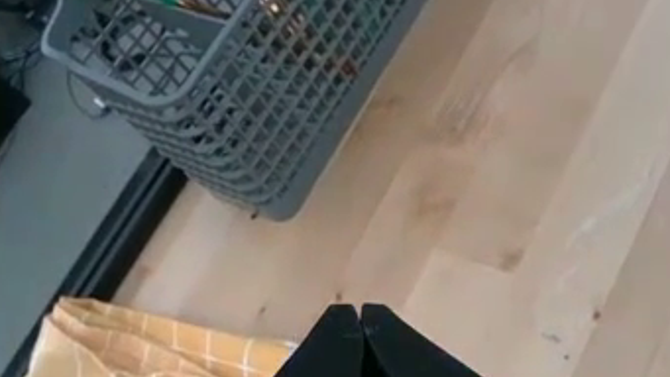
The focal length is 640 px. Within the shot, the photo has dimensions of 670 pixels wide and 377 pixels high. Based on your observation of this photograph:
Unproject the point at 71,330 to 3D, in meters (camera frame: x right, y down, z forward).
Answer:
(-0.166, 0.090, 0.385)

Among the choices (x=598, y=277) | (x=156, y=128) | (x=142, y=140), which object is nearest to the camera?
(x=598, y=277)

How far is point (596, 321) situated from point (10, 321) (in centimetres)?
179.1

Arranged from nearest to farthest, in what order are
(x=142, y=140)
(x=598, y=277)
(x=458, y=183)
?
(x=598, y=277) → (x=458, y=183) → (x=142, y=140)

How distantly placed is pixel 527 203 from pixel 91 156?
1827mm

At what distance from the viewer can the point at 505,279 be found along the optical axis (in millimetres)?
336

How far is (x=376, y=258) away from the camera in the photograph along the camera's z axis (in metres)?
0.375

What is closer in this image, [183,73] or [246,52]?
[246,52]

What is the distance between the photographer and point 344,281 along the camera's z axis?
375 mm

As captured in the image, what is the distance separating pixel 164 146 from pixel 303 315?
0.424 feet

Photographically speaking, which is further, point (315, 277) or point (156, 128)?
point (315, 277)

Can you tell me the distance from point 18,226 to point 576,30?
1923mm

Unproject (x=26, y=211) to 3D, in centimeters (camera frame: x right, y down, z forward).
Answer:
(-98.4, 7.2, 196.1)

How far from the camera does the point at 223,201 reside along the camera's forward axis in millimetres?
436

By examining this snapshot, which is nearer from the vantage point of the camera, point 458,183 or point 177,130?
point 177,130

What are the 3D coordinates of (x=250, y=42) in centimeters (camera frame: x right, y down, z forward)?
(-4.6, -7.8, 34.7)

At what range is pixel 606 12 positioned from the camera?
1.311 feet

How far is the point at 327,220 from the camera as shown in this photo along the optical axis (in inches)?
15.92

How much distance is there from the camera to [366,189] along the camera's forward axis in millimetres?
404

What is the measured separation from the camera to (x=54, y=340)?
1.254 feet

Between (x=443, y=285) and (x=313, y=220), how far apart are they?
0.100 m

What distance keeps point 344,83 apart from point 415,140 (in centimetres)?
6.0

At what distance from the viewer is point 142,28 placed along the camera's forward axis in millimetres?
393
